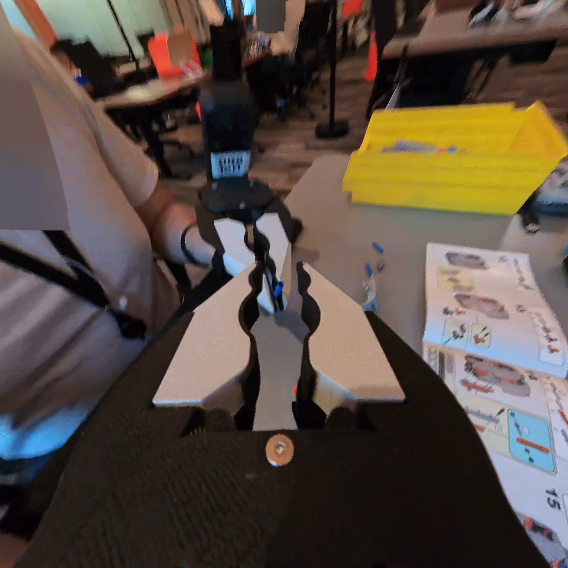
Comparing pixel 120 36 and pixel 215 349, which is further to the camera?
pixel 120 36

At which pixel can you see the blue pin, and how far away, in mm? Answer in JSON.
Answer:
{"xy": [278, 289], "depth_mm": 175}

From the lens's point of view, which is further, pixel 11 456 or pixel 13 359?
pixel 11 456

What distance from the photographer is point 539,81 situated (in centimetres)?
280.8

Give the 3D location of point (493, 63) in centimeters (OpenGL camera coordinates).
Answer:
(168.2, 176.7, -190.9)

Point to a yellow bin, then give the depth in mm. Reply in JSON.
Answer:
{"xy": [445, 166], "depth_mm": 368}

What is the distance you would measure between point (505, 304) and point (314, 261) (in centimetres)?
24.6

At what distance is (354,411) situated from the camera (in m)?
0.063

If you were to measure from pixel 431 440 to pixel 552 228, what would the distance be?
1.640 feet

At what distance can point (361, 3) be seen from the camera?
15.862 ft

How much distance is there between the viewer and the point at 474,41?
103.9cm

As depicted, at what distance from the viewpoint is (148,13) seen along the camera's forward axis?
196.41 inches

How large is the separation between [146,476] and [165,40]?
330.7 cm

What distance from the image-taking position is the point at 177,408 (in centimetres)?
6.2

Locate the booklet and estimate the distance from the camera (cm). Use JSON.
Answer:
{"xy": [491, 307], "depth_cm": 27.9}

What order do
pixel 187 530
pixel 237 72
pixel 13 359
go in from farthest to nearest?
pixel 237 72 > pixel 13 359 > pixel 187 530

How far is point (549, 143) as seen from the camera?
350mm

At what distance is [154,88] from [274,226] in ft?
9.108

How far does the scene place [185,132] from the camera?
3.411 m

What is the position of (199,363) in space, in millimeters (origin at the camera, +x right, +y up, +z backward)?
(-26, -25, -73)
